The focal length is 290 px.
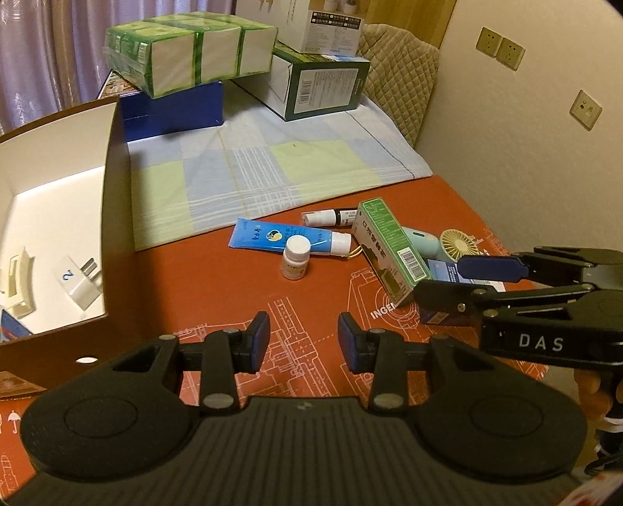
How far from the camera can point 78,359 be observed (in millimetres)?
153

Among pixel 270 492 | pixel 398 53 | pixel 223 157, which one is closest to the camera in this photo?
pixel 270 492

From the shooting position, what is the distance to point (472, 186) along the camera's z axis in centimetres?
89.4

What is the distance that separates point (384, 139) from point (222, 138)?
0.315 metres

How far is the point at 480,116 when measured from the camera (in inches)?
30.27

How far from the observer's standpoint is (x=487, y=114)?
0.742 m

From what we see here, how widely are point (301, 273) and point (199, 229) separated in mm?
135

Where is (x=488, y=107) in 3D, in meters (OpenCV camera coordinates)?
(0.598, -0.458, 0.730)

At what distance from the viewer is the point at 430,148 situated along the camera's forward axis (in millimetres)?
996

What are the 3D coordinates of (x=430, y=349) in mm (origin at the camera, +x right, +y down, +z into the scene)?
(42, 34, 87)

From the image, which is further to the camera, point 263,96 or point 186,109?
point 263,96

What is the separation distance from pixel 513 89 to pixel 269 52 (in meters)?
0.744

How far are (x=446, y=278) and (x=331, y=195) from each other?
0.656 ft

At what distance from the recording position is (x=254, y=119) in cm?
50.8

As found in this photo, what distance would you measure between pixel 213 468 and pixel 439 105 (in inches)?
44.75

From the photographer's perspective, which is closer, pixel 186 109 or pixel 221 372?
pixel 221 372

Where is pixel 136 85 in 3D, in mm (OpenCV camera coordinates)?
(-271, -261, 356)

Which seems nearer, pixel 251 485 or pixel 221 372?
pixel 251 485

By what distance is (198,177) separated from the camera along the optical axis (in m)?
0.387

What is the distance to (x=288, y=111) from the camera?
1.662ft

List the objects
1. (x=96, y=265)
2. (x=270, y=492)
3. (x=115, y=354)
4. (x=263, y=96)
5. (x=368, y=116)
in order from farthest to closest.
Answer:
(x=368, y=116), (x=263, y=96), (x=96, y=265), (x=115, y=354), (x=270, y=492)

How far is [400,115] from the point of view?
2.835 ft

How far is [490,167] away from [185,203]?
3.032ft
